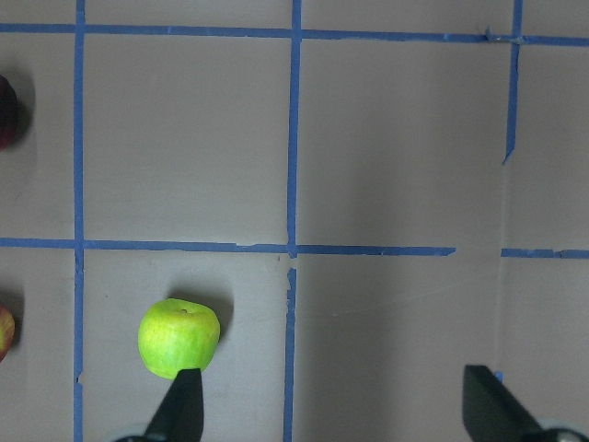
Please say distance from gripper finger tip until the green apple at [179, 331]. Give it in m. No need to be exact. My estimate: 0.29 m.
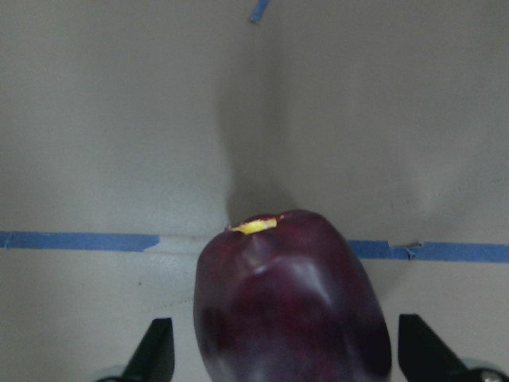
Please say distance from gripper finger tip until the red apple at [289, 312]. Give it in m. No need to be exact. My estimate: 0.05 m.
